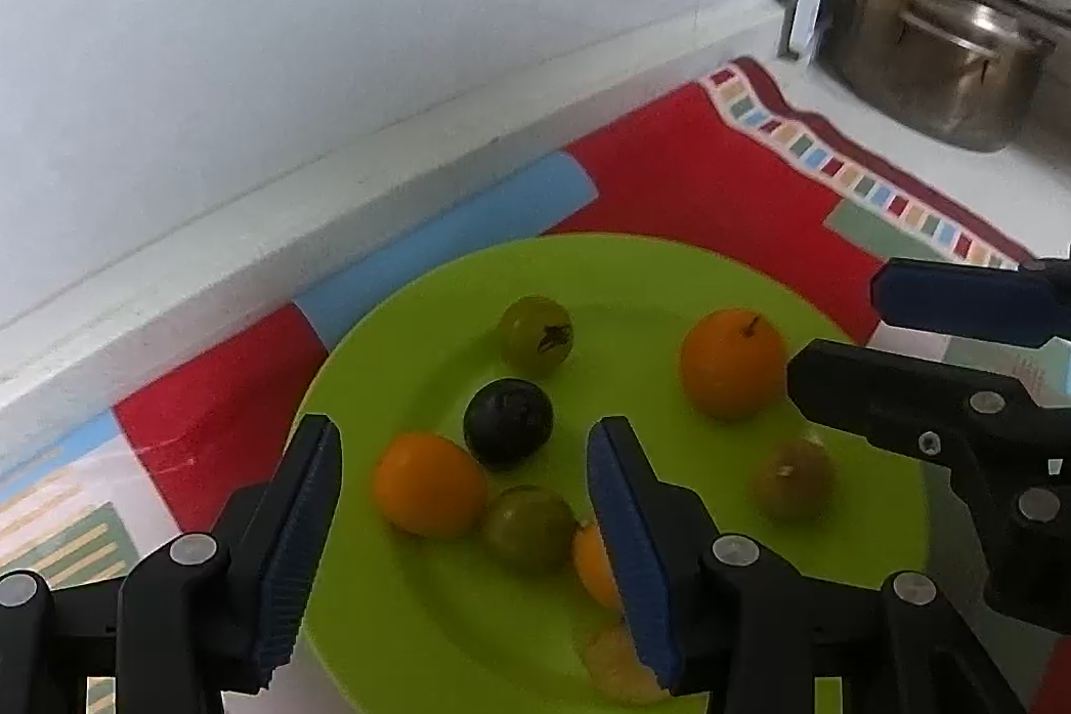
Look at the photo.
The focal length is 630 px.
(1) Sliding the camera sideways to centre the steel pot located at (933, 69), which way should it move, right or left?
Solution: Right.
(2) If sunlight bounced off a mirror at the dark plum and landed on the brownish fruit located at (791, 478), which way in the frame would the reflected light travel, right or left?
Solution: Right.
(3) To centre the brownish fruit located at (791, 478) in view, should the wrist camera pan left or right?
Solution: Right.
